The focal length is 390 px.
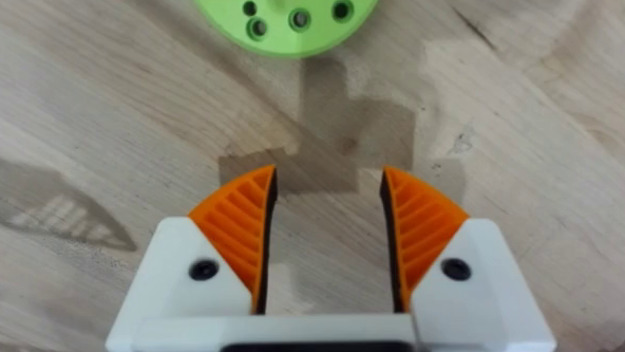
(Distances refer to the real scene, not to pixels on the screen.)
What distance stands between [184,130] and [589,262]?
10.25 inches

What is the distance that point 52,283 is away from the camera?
250 mm

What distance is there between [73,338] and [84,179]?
0.125 metres

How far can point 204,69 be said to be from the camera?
19.5 centimetres

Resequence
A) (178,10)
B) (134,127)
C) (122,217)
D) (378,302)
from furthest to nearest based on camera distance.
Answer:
(378,302) > (122,217) > (134,127) > (178,10)

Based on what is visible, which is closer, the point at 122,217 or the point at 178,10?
the point at 178,10

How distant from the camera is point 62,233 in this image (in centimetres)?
23.4

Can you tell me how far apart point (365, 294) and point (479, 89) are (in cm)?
14.4

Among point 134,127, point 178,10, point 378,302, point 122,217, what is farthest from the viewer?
point 378,302

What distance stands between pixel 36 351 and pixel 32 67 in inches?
7.88

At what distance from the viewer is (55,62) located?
194mm

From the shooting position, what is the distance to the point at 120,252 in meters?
0.240

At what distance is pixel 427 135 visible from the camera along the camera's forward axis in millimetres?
209

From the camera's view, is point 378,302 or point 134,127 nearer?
point 134,127

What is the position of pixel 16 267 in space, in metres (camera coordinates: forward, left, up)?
(0.245, 0.185, -0.057)

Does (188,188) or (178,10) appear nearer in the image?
(178,10)

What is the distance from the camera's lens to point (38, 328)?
0.869 feet

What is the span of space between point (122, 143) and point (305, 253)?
12.2cm

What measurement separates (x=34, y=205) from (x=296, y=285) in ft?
0.530

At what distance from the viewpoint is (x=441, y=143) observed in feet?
0.691

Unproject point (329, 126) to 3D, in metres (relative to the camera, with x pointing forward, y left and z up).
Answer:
(0.207, -0.009, 0.027)

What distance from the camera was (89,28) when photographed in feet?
0.614

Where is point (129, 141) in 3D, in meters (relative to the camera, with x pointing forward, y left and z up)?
(0.211, 0.099, 0.019)
